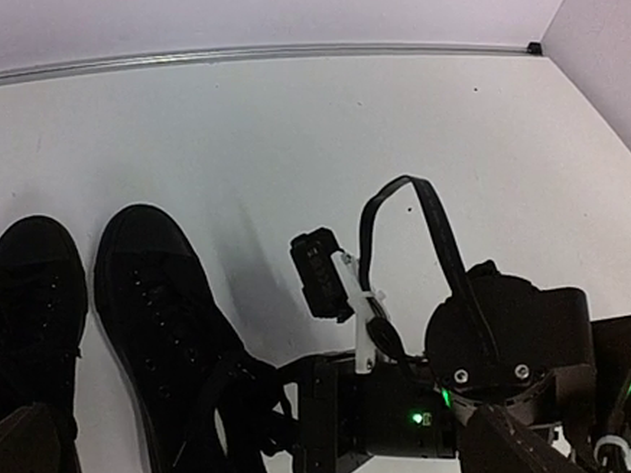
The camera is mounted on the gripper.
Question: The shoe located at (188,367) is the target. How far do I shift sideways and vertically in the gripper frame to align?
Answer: 50mm left and 146mm down

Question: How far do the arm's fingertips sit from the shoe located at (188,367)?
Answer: ~222mm

